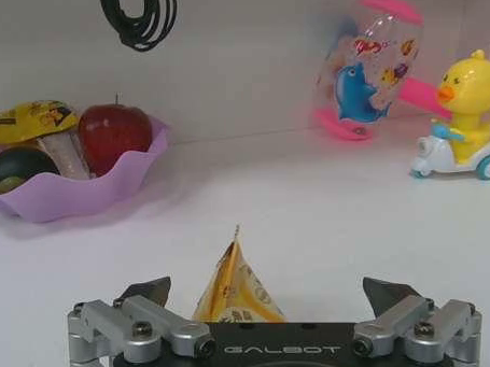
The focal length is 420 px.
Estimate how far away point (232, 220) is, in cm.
38.0
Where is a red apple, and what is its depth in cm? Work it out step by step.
Location: (113, 133)
Opposite edges: (82, 149), (144, 114)
Size in the image = sqrt((144 - 82)**2 + (149 - 114)**2) = 71 px
True size ~ 7.1 cm
Distance from the camera = focal length * true size / size in the image = 420 * 7.1 / 71 = 42.0 cm
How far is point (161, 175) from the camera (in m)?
0.472
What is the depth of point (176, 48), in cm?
51.8
